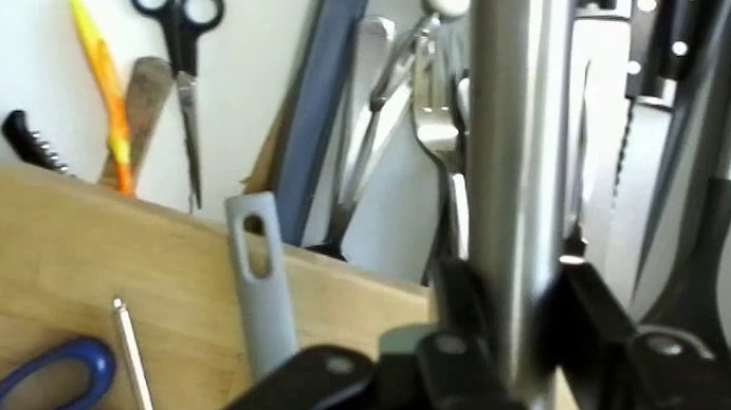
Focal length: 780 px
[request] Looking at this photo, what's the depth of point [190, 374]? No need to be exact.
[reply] ~13 inches
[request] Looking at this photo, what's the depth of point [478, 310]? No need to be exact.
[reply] ~6 inches
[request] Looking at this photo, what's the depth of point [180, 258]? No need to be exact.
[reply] ~13 inches
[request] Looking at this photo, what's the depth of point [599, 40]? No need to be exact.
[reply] ~19 inches
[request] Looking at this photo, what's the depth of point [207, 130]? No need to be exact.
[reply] ~20 inches
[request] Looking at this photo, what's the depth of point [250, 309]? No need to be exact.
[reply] ~12 inches
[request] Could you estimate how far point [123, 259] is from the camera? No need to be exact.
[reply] ~13 inches
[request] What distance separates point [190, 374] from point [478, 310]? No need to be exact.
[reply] ~8 inches
